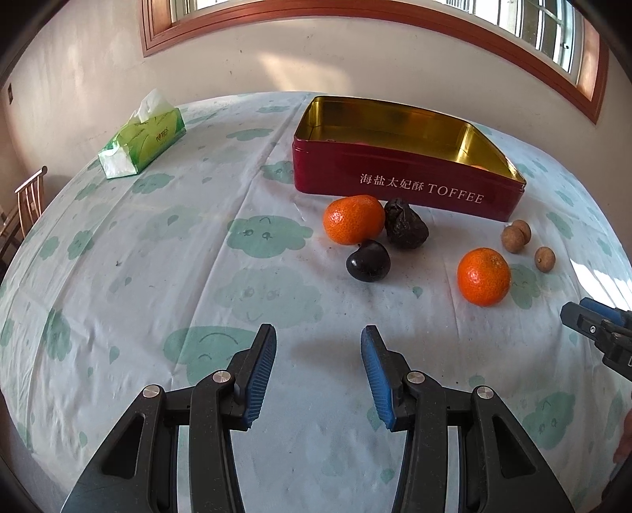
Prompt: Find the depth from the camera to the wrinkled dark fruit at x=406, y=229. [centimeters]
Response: Looks like 15.3 centimetres.

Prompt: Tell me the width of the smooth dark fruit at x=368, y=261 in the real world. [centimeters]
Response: Best guess: 2.4 centimetres.

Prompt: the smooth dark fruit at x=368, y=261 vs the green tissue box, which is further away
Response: The green tissue box is deeper.

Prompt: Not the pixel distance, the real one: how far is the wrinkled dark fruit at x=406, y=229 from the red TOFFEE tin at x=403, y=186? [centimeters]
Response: Around 6.2 centimetres.

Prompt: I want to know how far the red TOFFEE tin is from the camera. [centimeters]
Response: Its depth is about 19.3 centimetres.

